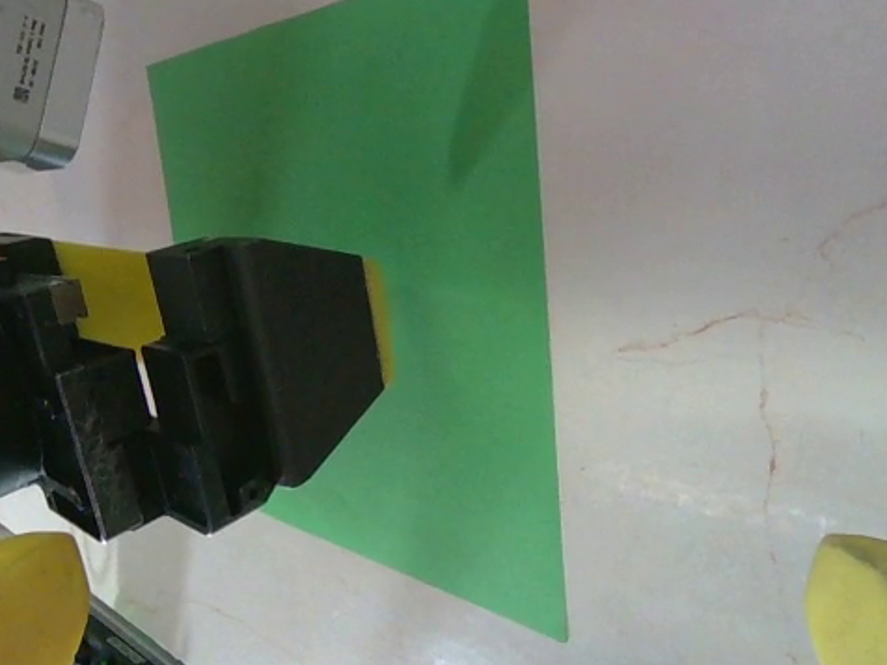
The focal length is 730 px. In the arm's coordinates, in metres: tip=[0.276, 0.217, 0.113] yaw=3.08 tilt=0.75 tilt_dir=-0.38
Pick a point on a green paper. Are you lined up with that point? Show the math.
Green paper: at (362, 123)
Spot straight below the gripper: (738, 374)
Offset right in the image ~ -0.124 m
Offset up in the image ~ 0.055 m
Image right, in the arm's axes = (cos(yaw), sin(yaw)) = (cos(3.08), sin(3.08)) = (-0.998, 0.062)
Image up, in the arm's axes = (-sin(yaw), cos(yaw)) = (-0.062, -0.998)
Move = offset right * image right + offset up * image up = -0.124 * (-0.998, 0.062) + 0.055 * (-0.062, -0.998) = (0.120, -0.063) m
New position = tip + move = (0.276, 0.217) + (0.120, -0.063) = (0.396, 0.154) m
Distance to move = sqrt(0.120**2 + (-0.063)**2) = 0.136 m
Lined up (within 0.02 m)? 0.136 >= 0.02, so no
